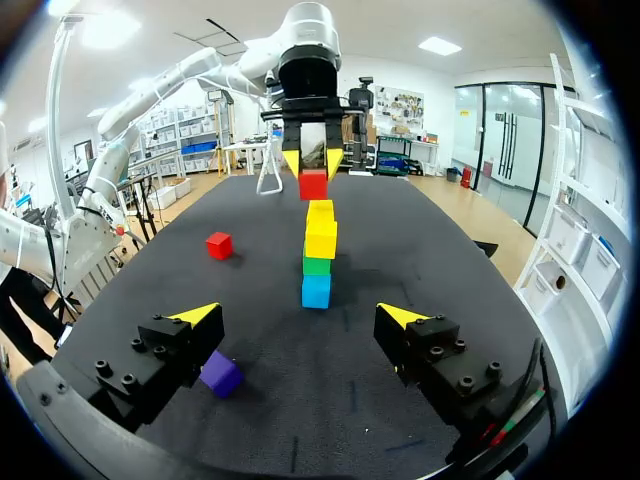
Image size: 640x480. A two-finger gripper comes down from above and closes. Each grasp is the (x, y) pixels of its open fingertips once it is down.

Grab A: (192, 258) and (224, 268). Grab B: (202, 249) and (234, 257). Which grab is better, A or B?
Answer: B

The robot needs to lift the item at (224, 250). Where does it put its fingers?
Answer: [[204, 247], [236, 255]]

